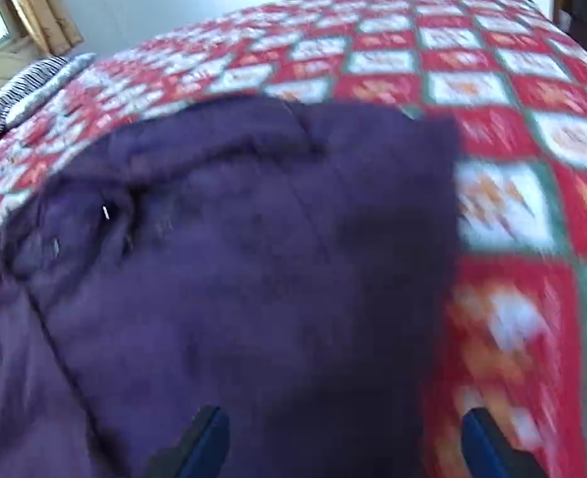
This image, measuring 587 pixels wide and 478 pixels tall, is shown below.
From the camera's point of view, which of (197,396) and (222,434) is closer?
(222,434)

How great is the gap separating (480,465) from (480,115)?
0.984 feet

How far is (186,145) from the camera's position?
317 mm

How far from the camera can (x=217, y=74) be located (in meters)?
0.56

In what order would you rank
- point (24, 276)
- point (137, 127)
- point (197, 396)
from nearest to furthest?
point (197, 396), point (24, 276), point (137, 127)

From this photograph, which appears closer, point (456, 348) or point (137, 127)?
point (456, 348)

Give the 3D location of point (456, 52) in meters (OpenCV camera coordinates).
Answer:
(0.193, -0.246, 0.421)

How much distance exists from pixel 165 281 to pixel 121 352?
44mm

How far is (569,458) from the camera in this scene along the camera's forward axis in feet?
0.36

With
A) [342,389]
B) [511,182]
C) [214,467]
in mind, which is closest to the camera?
[214,467]

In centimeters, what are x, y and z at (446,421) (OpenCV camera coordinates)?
(6.4, 7.6, 14.0)

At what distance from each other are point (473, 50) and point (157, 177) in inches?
15.82

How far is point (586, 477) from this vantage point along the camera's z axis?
101 millimetres

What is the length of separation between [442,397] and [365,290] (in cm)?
6.0

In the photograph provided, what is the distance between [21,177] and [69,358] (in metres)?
0.56

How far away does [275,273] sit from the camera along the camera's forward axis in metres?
0.17

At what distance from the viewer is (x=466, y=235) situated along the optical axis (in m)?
0.21

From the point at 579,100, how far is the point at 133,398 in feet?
1.45

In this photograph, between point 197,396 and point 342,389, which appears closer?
point 342,389

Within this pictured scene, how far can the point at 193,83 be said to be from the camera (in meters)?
0.55

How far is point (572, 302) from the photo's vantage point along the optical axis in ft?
0.52

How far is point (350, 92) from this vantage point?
384 mm

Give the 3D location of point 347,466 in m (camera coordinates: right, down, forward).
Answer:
(0.017, 0.078, 0.115)
